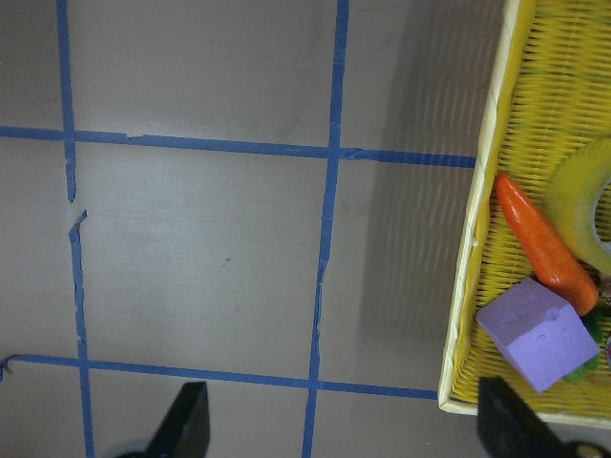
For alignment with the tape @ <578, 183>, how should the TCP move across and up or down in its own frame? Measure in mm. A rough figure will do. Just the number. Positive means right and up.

200, 74

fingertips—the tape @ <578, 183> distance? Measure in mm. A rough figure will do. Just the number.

293

